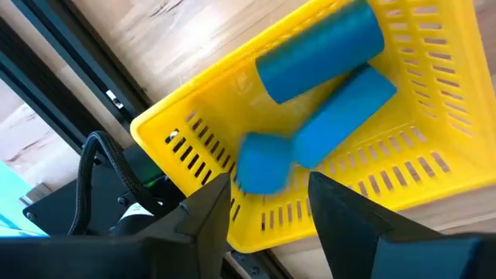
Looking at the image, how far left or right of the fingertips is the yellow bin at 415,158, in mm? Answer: 88 millimeters to the right
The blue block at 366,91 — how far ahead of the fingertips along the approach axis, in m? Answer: ~0.047 meters
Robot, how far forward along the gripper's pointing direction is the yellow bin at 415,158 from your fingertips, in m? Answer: ~0.039 meters
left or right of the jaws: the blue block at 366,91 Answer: right
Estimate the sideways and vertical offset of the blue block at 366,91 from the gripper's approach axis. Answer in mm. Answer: 56 millimeters to the right, then 34 millimeters up
